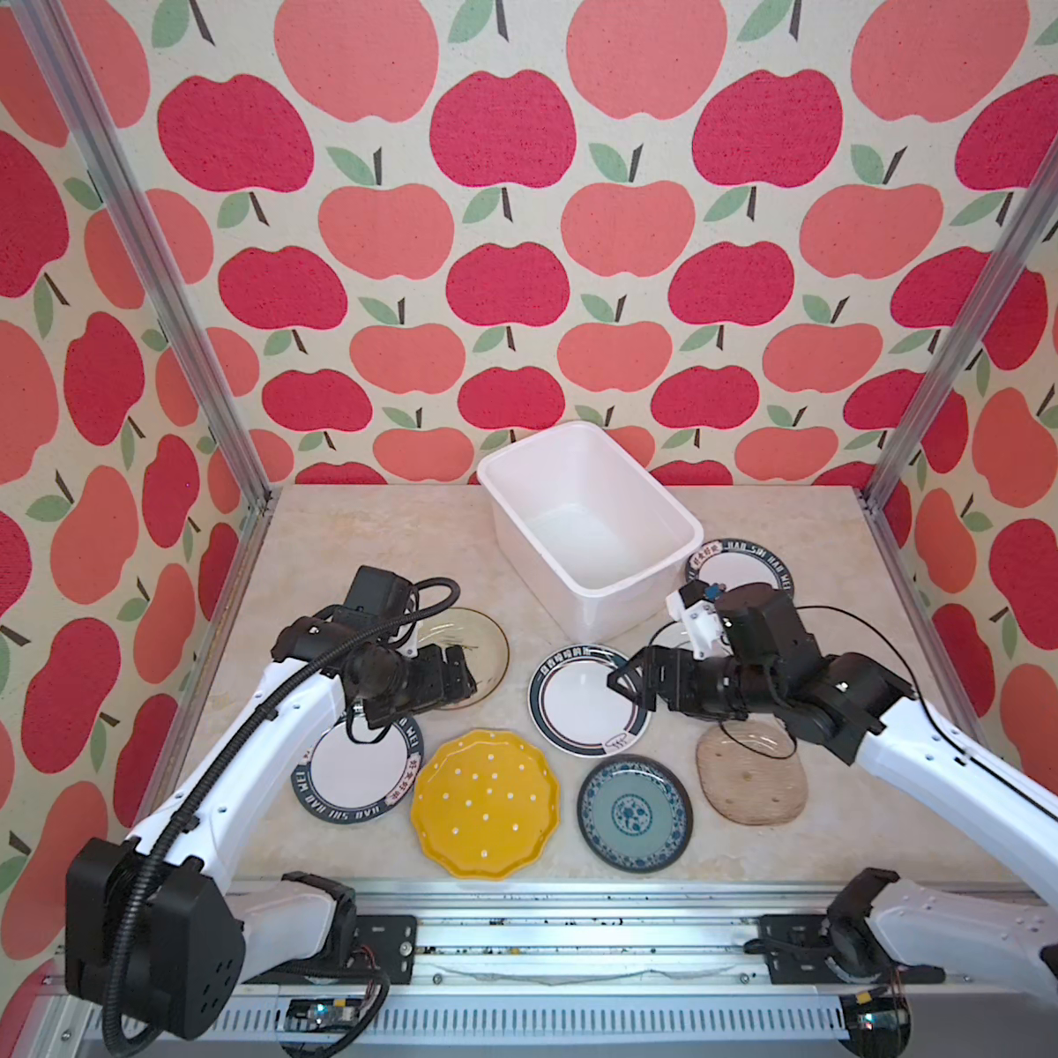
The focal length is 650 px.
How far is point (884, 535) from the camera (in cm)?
123.7
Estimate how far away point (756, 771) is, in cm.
89.0
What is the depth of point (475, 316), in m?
1.012
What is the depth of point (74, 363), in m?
0.766
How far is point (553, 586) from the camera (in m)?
0.893
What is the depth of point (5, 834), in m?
0.682
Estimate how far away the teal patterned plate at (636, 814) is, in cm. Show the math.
Opposite edges: (577, 814), (695, 814)
Actual size ≈ 15.4 cm
Size in pixels = 695 - 577 = 118 px
Depth = focal length · actual size / size in pixels = 650 · 15.4 / 118 = 84.8 cm
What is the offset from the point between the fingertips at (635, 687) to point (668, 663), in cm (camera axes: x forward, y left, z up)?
-8.3, -2.2, 4.2
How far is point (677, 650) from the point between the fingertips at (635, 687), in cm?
11.4
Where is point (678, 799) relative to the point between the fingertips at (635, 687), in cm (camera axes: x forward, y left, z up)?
9.9, -7.3, -17.0
